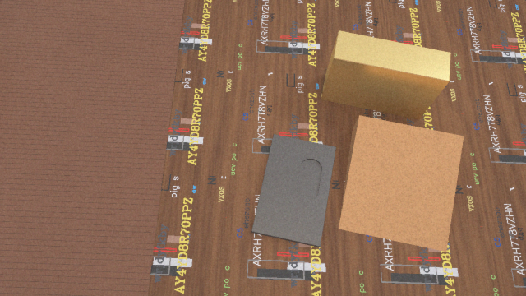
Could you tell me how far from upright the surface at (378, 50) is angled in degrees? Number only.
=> 90
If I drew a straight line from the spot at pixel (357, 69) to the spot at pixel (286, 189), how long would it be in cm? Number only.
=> 20.0
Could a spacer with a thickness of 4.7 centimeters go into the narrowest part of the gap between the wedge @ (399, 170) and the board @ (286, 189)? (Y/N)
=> N
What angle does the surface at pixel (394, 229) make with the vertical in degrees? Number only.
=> 75
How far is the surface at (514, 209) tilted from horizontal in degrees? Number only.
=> 0
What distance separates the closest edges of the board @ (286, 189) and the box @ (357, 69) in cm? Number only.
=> 8.1
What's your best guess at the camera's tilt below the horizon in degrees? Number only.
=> 67
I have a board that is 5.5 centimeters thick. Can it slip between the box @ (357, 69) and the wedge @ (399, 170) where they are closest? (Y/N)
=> N
